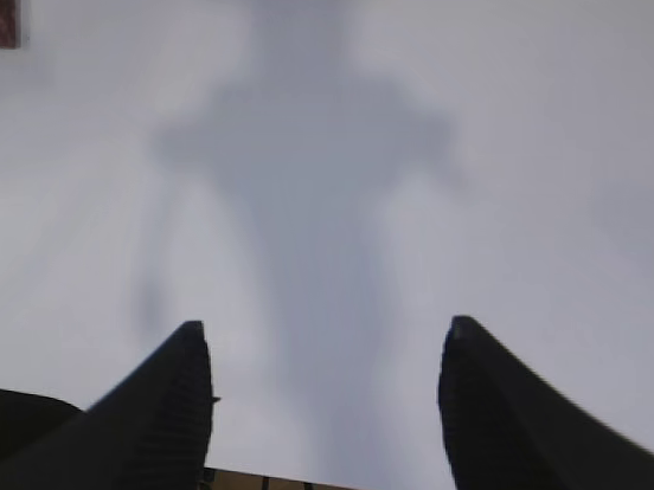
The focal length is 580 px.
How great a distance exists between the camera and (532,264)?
1.170ft

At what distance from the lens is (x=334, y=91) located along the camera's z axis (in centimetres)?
33.5

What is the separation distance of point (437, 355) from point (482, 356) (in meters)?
0.262

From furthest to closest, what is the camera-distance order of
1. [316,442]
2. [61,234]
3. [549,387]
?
[316,442]
[61,234]
[549,387]

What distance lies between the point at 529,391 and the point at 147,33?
29.9 centimetres

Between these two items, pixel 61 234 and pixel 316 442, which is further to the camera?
pixel 316 442

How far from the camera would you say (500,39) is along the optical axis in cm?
34.5

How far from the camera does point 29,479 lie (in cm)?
6.8

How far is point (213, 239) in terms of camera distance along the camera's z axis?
0.331 meters

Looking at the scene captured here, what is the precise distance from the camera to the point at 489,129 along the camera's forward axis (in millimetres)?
348

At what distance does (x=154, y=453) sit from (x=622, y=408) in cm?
36.0

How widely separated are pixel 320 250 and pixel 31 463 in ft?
0.885

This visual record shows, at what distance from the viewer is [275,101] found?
1.085 feet

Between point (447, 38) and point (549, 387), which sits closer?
point (549, 387)

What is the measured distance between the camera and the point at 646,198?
1.192 ft

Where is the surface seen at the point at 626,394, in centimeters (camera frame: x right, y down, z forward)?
(18.6, 9.3, 37.0)

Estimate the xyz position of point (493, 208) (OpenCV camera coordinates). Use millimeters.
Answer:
(101, -22, 351)

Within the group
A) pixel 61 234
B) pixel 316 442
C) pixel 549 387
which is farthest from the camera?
pixel 316 442

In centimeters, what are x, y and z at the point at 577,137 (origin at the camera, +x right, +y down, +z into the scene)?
(15.4, -6.6, 35.5)

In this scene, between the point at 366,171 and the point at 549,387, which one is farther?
the point at 366,171

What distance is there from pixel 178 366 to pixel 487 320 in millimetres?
287

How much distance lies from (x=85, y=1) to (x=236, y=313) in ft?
0.626

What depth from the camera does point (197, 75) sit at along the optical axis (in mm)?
324
